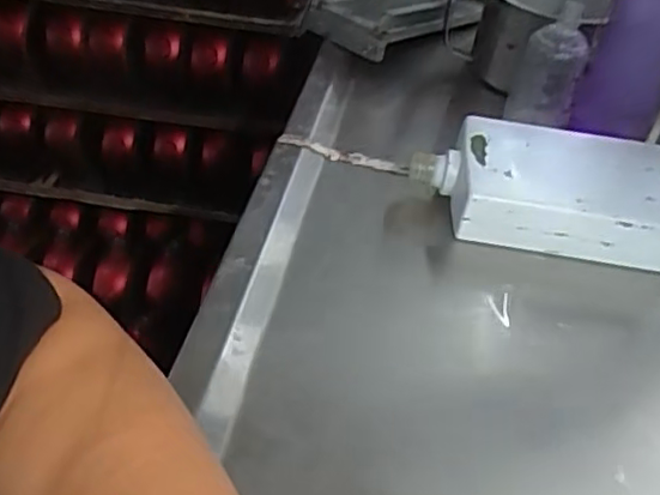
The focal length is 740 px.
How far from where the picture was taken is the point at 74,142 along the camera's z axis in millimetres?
1169

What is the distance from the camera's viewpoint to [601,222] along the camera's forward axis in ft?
1.79

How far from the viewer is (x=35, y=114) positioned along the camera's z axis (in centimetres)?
114.7

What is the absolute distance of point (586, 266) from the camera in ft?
1.90

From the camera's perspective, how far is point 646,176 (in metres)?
0.58

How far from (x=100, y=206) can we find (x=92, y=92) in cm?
20.5

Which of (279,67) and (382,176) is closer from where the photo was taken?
(382,176)

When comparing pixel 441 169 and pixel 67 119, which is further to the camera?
pixel 67 119

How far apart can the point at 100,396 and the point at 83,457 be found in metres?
0.03

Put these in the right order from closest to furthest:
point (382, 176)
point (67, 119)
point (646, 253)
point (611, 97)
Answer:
point (646, 253) < point (382, 176) < point (611, 97) < point (67, 119)

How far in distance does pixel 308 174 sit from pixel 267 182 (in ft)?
0.23

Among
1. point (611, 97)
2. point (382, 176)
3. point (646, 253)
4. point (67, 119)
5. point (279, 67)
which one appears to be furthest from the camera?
point (67, 119)

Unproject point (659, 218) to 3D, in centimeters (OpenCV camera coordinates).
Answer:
(23.7, -2.1, 54.9)

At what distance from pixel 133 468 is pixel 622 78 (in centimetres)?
60.6

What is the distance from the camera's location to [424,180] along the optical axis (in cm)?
59.0

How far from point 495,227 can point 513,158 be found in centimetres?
6.3

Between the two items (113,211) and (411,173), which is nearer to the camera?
(411,173)

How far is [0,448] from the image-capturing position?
0.869 feet

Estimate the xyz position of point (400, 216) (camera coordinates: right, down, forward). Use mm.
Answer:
(59, -26, 625)

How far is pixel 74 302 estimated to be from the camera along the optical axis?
0.31 meters

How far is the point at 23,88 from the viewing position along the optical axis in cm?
111.8

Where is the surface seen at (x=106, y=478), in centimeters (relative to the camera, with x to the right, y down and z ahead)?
(-7.2, 7.5, 23.7)

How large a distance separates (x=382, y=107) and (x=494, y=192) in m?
0.23
